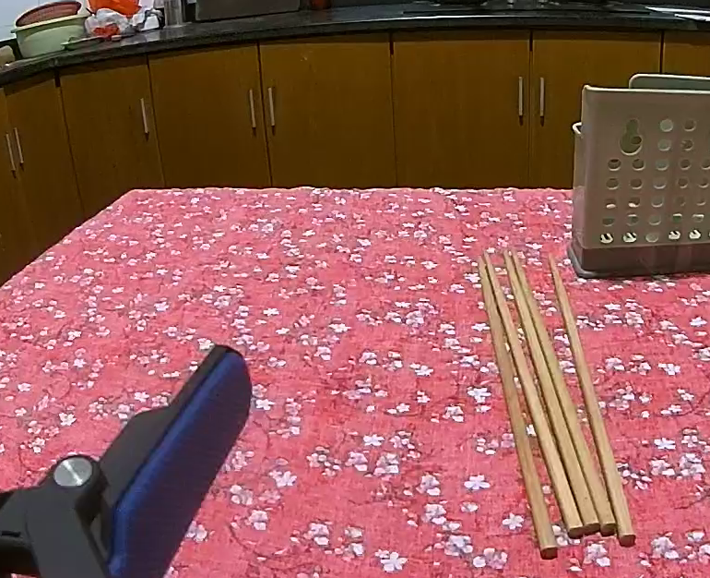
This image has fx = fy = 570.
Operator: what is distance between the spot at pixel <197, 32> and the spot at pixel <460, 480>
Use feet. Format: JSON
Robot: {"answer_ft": 5.3}
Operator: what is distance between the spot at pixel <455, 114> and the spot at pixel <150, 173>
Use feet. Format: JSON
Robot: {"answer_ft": 3.2}
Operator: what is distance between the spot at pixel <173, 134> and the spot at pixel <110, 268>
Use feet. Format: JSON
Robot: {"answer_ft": 4.2}
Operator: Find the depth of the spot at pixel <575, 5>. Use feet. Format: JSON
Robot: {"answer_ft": 4.8}
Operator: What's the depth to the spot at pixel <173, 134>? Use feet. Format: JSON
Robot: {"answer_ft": 5.4}
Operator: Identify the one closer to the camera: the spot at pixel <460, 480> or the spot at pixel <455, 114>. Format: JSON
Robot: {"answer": "spot at pixel <460, 480>"}
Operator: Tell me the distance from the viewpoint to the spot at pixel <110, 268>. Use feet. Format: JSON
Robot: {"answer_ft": 1.6}
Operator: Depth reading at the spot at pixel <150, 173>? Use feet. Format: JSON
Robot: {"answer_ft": 5.6}
